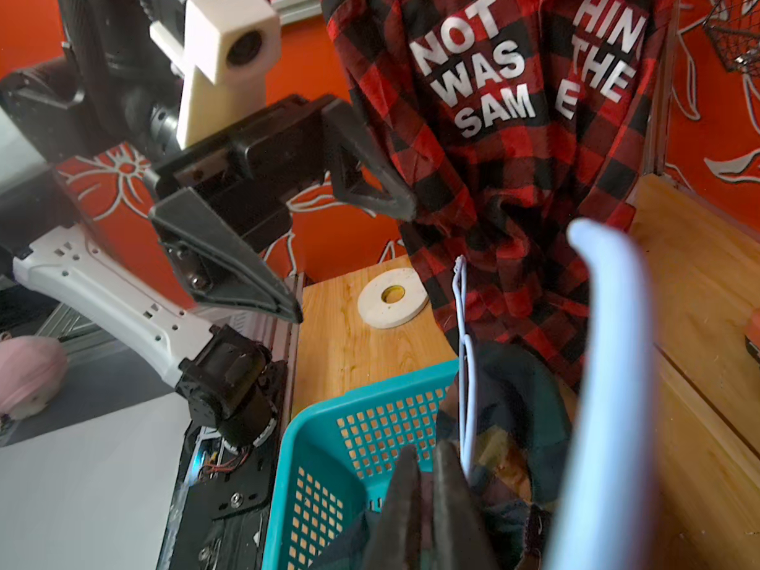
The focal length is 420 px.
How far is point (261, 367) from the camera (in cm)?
50.3
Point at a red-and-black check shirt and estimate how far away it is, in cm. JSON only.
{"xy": [497, 39], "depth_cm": 43.2}
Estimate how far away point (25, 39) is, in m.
0.571
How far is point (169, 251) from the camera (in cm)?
20.7
